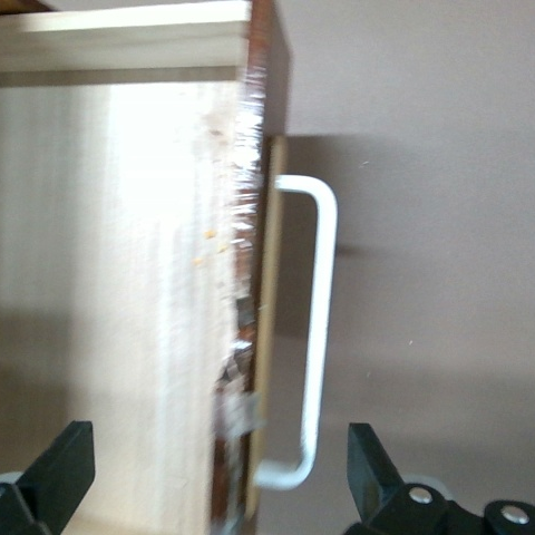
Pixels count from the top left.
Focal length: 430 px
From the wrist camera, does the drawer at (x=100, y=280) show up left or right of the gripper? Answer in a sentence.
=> Aligning the TCP with the drawer at (x=100, y=280) requires a shift to the left.
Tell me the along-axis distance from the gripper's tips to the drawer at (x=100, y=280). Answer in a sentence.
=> In the gripper's forward direction, the gap from the tips to the drawer at (x=100, y=280) measures 13cm.
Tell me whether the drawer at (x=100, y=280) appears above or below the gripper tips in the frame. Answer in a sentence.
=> In the frame, the drawer at (x=100, y=280) is above the gripper tips.
